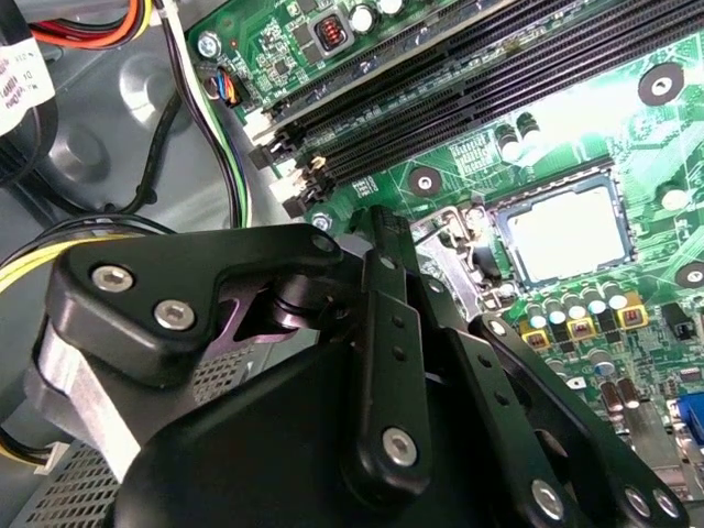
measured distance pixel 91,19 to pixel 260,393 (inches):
4.5
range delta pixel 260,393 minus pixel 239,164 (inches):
-3.7
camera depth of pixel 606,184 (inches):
5.6
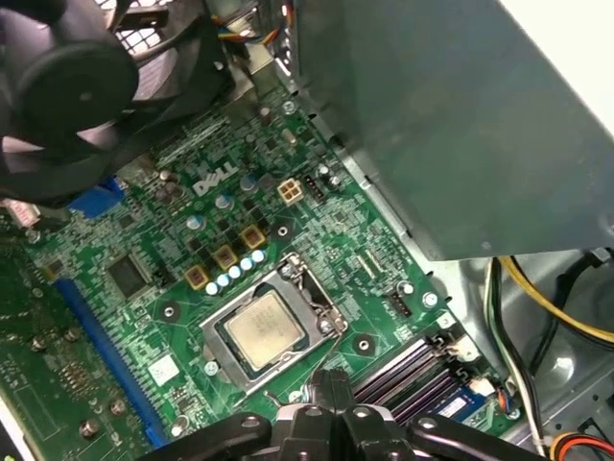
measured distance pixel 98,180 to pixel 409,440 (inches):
6.0
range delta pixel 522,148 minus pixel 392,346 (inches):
-4.4
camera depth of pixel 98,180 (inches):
6.3
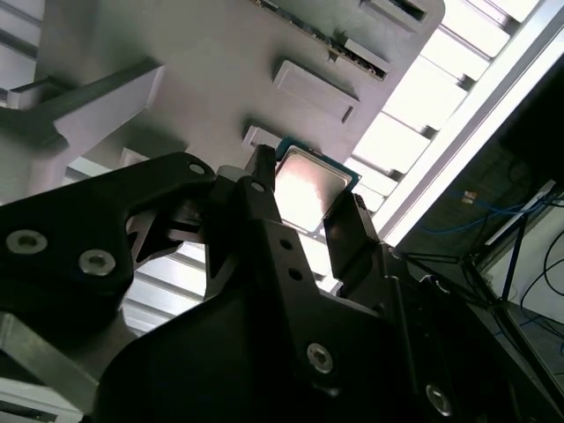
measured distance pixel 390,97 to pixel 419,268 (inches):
41.9
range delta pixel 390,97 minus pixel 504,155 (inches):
-35.9
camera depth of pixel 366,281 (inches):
4.5
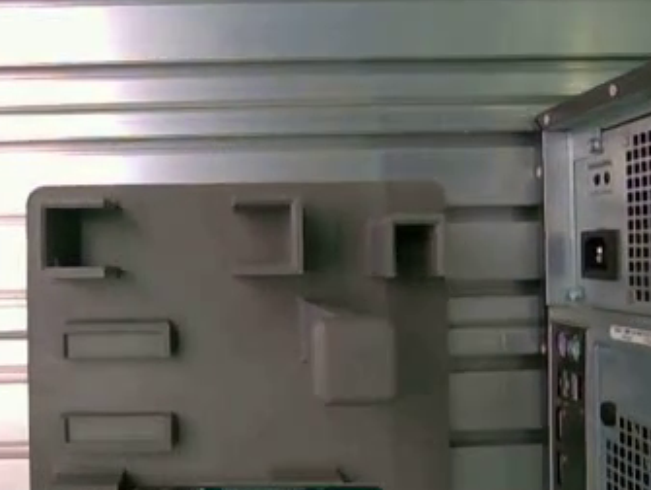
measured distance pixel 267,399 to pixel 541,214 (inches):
6.9
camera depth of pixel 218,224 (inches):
15.7
